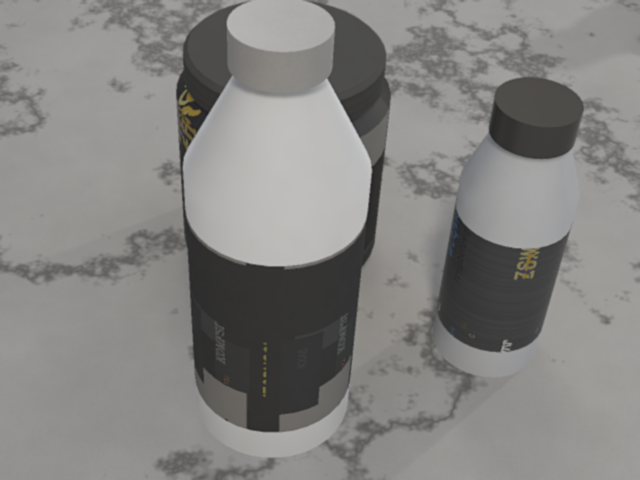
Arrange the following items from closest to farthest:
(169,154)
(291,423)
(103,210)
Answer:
(291,423) < (103,210) < (169,154)

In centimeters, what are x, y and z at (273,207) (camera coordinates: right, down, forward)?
(-1.3, -0.9, 28.5)

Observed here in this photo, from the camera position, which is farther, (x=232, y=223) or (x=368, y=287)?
(x=368, y=287)

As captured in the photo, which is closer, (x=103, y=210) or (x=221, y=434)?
(x=221, y=434)

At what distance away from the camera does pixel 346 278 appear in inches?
12.44

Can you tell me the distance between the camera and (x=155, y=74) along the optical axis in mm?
547

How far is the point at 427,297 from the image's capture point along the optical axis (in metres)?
0.43

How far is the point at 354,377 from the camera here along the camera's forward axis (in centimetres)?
39.1

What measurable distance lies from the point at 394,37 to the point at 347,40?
20.8cm

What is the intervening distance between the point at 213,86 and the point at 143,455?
0.449 feet

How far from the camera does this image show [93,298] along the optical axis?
1.368 feet

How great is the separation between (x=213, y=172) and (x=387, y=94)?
0.13 meters

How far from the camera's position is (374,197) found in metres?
0.41

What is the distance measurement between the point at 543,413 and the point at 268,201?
0.16 m

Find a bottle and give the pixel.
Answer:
(509, 229)

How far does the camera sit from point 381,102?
388 millimetres

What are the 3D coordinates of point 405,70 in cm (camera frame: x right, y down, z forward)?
(4.9, -9.6, 56.2)

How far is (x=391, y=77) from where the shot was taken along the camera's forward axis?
55.6 centimetres
